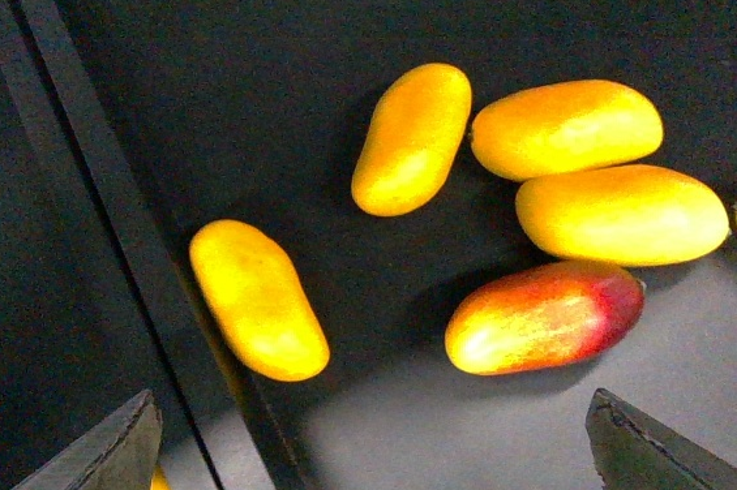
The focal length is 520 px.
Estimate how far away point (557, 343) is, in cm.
28.9
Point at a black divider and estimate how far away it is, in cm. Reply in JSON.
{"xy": [125, 230], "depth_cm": 34.3}
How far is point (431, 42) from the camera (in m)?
0.41
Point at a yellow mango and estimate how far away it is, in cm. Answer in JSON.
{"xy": [257, 299], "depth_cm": 32.7}
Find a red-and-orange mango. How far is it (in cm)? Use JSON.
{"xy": [544, 316], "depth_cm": 29.1}
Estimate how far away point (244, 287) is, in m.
0.33
